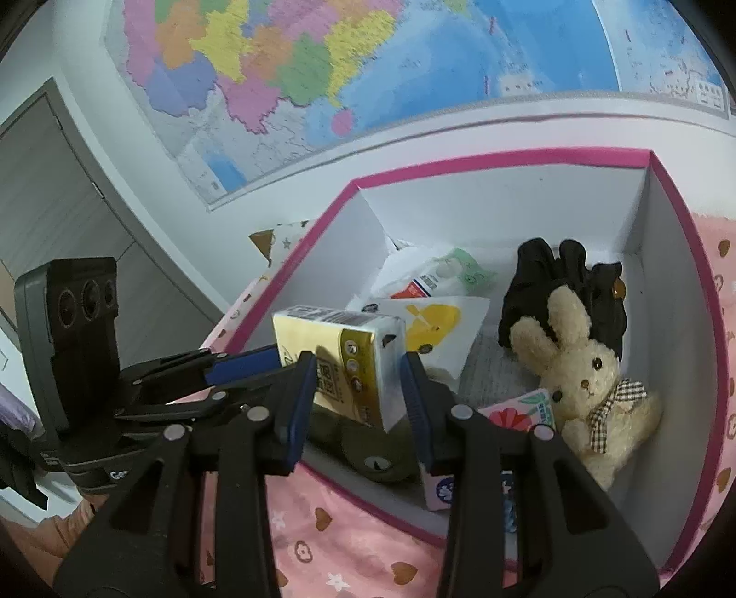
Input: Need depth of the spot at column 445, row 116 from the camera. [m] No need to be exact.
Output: 0.21 m
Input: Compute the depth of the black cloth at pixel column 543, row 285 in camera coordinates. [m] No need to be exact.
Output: 0.15 m
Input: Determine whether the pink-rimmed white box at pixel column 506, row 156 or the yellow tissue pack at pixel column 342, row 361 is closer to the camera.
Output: the yellow tissue pack
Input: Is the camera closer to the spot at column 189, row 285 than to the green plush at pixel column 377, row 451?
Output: nope
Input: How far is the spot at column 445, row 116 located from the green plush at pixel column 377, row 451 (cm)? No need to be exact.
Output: 27 cm
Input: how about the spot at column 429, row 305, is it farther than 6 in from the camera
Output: yep
